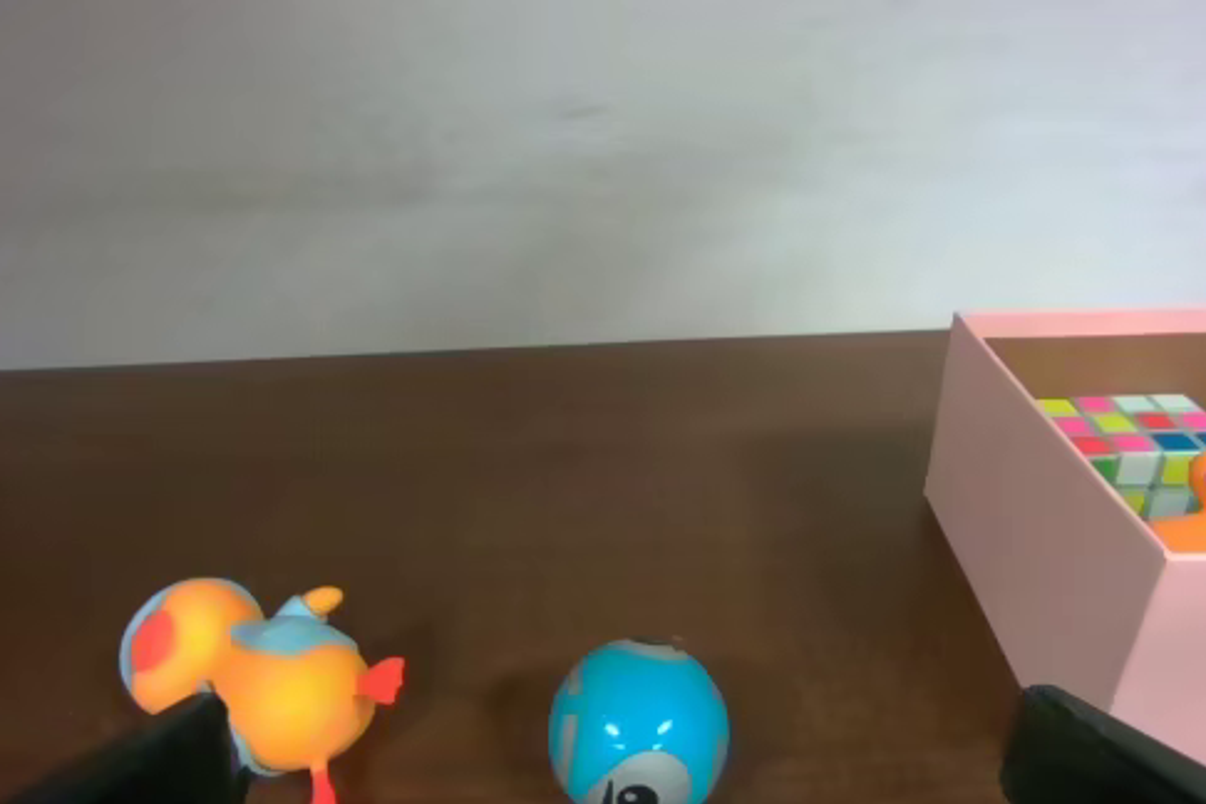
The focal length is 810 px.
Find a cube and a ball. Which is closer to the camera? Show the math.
Cube: at (1137, 433), depth ≈ 36.1 cm
Ball: at (636, 708), depth ≈ 24.4 cm
Compare the depths: 24.4 < 36.1
Answer: ball
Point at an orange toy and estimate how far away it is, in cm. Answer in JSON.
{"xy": [284, 668], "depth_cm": 27.3}
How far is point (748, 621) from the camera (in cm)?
35.4
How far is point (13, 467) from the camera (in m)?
0.50
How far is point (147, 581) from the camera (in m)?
0.40
